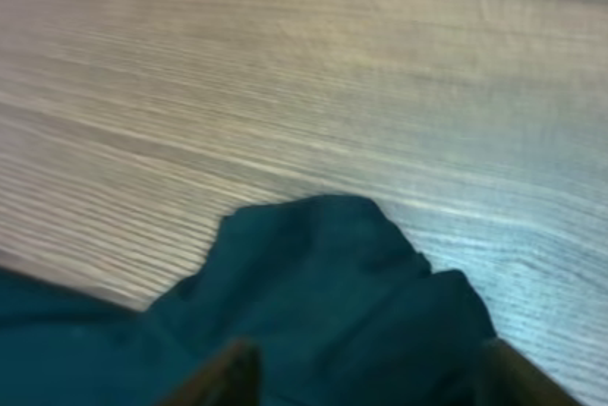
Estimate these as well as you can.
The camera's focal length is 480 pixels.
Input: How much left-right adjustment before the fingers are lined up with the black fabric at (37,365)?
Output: 0.183 m to the left, more or less.
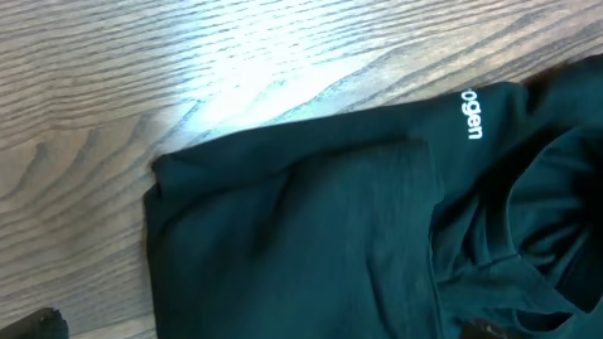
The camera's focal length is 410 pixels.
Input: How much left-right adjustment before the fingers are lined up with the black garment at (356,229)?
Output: 0.052 m to the right, more or less.
